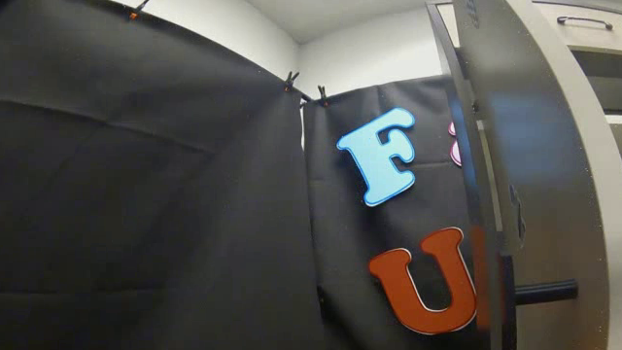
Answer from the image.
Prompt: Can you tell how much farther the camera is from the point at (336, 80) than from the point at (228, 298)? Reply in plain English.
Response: The depth offset of the point at (336, 80) relative to the point at (228, 298) is 45.4 in.

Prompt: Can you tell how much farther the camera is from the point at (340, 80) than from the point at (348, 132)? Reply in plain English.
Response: The depth offset of the point at (340, 80) relative to the point at (348, 132) is 27.3 in.

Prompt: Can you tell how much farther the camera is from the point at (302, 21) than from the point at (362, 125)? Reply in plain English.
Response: The depth offset of the point at (302, 21) relative to the point at (362, 125) is 34.5 in.

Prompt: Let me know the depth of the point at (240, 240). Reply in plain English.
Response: In this image, the depth of the point at (240, 240) is roughly 28.7 in.

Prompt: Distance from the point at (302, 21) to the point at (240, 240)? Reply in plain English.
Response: As the crow flies, the point at (240, 240) to the point at (302, 21) is 73.1 in.

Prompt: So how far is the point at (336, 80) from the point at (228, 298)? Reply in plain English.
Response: Between the point at (336, 80) and the point at (228, 298), the distance is 60.0 in.

